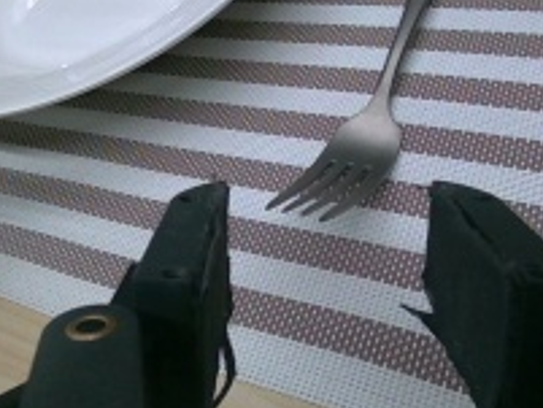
How far do you reckon point (104, 247) is from the fork near (382, 95) (inches)? Format: JSON
Answer:
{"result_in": 4.2}
Find the depth of point (28, 231). [inches] Format: JSON
Answer:
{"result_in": 8.4}
Along the viewing direction, how far away is the fork near (382, 95) (inches)? Format: JSON
Answer:
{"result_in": 7.7}
What's the range from the camera to point (422, 93) (inches)? Format: JSON
Answer:
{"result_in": 7.8}
What's the distance to point (368, 266) from the camera position (inches)? Format: JSON
Answer:
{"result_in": 6.6}
Can you tell if point (533, 141) is more than 20 inches away from the camera? Format: JSON
Answer:
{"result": false}
